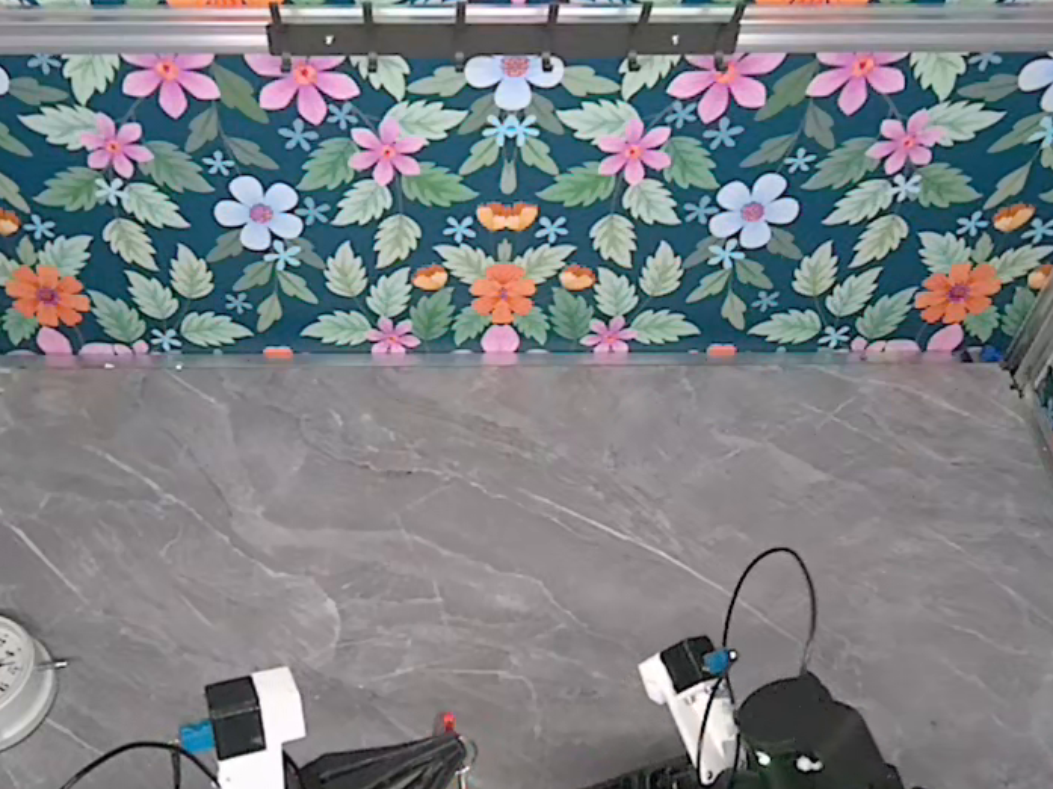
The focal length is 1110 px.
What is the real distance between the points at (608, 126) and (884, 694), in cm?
57.8
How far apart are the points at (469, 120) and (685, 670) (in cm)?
57.1
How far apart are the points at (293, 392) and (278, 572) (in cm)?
23.2
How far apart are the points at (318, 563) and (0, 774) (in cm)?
33.0
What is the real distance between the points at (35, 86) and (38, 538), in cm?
42.5
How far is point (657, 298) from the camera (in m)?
1.21
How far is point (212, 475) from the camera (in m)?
1.14
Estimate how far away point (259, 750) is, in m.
0.56
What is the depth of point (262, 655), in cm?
100.7
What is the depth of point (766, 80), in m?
1.01
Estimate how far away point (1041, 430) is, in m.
1.24
